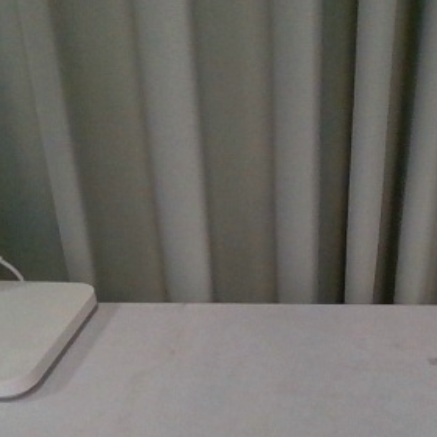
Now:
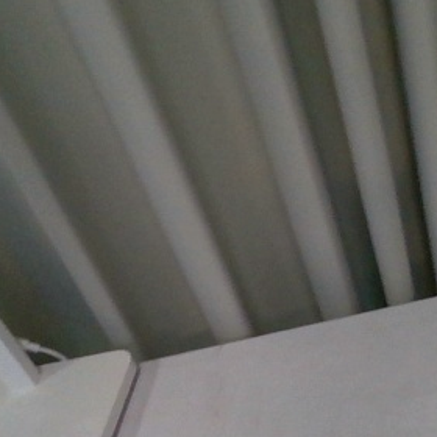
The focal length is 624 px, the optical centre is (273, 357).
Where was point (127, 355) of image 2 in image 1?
[91, 289]
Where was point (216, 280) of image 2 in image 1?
[197, 238]
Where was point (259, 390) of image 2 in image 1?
[217, 344]
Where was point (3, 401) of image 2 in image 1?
out of view
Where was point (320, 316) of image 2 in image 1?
[282, 301]
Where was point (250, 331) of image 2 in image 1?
[213, 300]
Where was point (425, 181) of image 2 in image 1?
[413, 190]
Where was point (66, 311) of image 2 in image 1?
[36, 235]
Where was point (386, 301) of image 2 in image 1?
[347, 301]
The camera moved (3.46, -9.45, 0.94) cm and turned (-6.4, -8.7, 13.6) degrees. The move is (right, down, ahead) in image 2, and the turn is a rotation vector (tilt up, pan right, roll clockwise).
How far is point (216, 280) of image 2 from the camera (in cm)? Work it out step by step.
Match in image 1: (197, 238)
Lens distortion: small
Without the rotation = (197, 238) rotated by (6.4, 8.7, -13.6) degrees = (256, 177)
Shift in y = 177 - 280 = -103 px
Pixels from centre = 177 - 357 = -180 px
Depth = (focal length · move down - pixels from centre · move ahead) / shift = (624 · (-9.45) - (-180) · 0.94) / (-103) = (-5896.8 - (-169.2)) / (-103) = -5727.6 / (-103) = 55.6 cm
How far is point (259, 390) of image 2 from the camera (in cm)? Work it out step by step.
Match in image 1: (217, 344)
Lens distortion: small
Without the rotation = (217, 344) rotated by (6.4, 8.7, -13.6) degrees = (301, 277)
Shift in y = 277 - 390 = -113 px
Pixels from centre = 277 - 357 = -80 px
Depth = (focal length · move down - pixels from centre · move ahead) / shift = (624 · (-9.45) - (-80) · 0.94) / (-113) = (-5896.8 - (-75.2)) / (-113) = -5821.6 / (-113) = 51.5 cm
